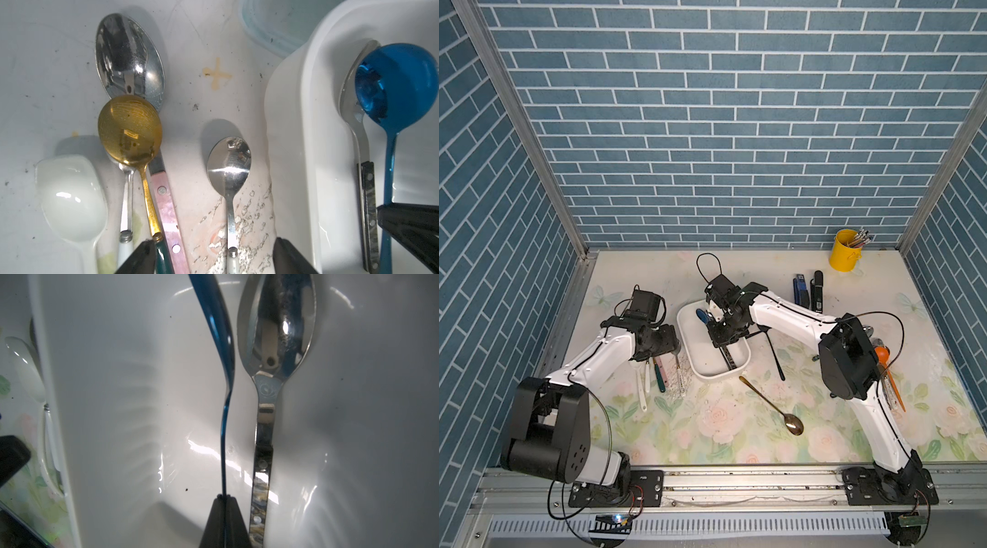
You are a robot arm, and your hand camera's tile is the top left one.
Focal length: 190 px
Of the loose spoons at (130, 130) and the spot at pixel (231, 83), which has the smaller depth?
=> Comparing how far the loose spoons at (130, 130) and the spot at pixel (231, 83) are from the camera, the nearer is the loose spoons at (130, 130).
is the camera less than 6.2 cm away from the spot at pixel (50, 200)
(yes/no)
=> No
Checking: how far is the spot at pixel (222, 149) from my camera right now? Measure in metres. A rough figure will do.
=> Seen from the camera, the spot at pixel (222, 149) lies at a depth of 0.14 m.
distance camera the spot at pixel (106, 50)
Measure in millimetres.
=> From where the picture was taken, the spot at pixel (106, 50) is about 109 mm away.
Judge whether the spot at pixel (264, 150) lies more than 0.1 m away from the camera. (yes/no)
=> Yes
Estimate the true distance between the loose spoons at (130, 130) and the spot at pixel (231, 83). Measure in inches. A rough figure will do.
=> The actual distance between the loose spoons at (130, 130) and the spot at pixel (231, 83) is close to 3 in.
